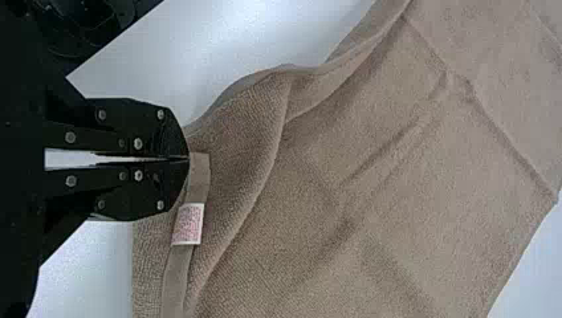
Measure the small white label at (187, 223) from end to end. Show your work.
Physical size ~ 2.7 cm
Endpoints: (186, 244), (189, 203)
Apparent size = sqrt((189 - 186)**2 + (244 - 203)**2) = 41 px
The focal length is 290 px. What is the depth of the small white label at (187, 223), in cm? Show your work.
Depth = focal length * physical size / apparent size = 290 * 2.7 / 41 = 19.1 cm
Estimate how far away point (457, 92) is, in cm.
30.9
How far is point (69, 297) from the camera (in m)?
0.179
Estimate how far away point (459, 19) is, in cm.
33.5
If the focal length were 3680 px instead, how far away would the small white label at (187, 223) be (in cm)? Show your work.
Depth = focal length * physical size / apparent size = 3680 * 2.7 / 41 = 242.3 cm
